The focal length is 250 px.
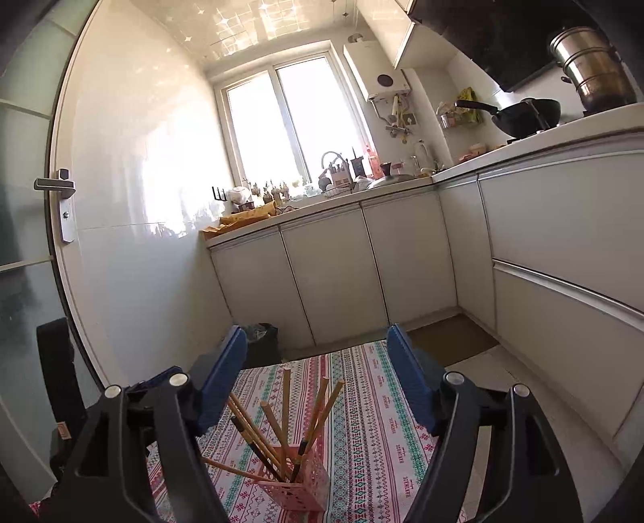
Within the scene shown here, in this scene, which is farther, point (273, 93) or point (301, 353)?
point (273, 93)

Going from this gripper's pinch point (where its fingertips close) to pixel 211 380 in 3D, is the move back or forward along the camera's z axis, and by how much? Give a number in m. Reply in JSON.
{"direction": "back", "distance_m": 0.049}

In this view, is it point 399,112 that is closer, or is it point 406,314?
point 406,314

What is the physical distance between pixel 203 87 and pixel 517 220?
2.22 metres

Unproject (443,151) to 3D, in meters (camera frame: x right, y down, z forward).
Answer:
(0.817, -0.744, 1.338)

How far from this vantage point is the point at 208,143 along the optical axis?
1486 mm

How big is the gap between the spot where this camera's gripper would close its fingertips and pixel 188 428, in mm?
84

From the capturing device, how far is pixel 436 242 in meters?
1.16

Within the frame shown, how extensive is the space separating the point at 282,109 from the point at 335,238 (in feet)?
4.34

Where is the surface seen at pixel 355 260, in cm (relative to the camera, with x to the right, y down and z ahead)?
(18.4, -2.7, 120.3)

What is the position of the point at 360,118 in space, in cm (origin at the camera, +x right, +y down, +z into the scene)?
(32.6, -112.3, 162.5)

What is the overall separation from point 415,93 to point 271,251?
1464 millimetres

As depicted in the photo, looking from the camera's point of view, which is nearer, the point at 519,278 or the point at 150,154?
the point at 519,278

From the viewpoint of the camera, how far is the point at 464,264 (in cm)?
103.0

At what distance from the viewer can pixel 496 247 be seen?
28.98 inches

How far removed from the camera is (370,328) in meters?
1.27

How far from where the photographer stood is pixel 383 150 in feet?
5.26

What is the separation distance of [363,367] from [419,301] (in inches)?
30.11

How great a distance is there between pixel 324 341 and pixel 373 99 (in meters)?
1.66

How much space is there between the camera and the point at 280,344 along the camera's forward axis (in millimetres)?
1308

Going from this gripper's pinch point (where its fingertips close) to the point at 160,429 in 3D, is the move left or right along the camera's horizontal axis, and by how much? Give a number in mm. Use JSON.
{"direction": "left", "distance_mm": 47}

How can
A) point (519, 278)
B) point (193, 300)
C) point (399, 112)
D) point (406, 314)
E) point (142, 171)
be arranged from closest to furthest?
point (519, 278) < point (142, 171) < point (193, 300) < point (406, 314) < point (399, 112)

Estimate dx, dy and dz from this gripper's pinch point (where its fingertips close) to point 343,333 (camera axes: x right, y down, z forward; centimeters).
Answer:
(13.7, 32.0, 114.9)

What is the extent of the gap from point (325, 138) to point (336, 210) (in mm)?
933

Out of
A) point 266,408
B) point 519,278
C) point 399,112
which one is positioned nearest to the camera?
point 266,408

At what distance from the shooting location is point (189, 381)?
7.4 cm

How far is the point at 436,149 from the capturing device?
1400 millimetres
